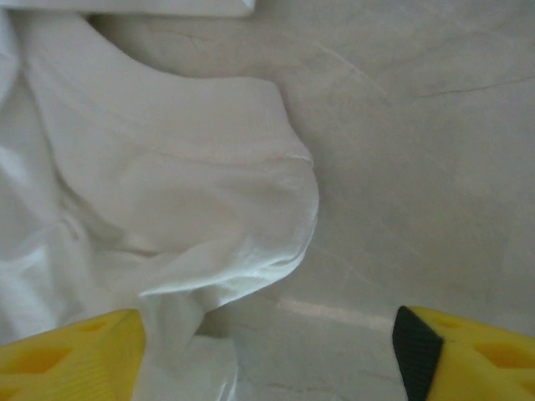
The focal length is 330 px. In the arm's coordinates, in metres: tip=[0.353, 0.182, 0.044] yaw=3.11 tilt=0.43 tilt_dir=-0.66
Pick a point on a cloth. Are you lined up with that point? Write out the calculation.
Cloth: at (159, 191)
Where the gripper would land: (296, 282)
Gap right in the image: about -0.052 m
Gap up in the image: about 0.031 m
Image right, in the arm's axes = (cos(yaw), sin(yaw)) = (cos(3.11), sin(3.11)) = (-1.000, 0.032)
Image up, in the arm's axes = (-sin(yaw), cos(yaw)) = (-0.032, -1.000)
Move = gap right * image right + gap up * image up = -0.052 * (-1.000, 0.032) + 0.031 * (-0.032, -1.000) = (0.051, -0.033) m
New position = tip + move = (0.353, 0.182) + (0.051, -0.033) = (0.404, 0.149) m
Distance to move = sqrt(0.051^2 + (-0.033)^2) = 0.061 m
Lined up (within 0.02 m)? 0.061 >= 0.02, so no
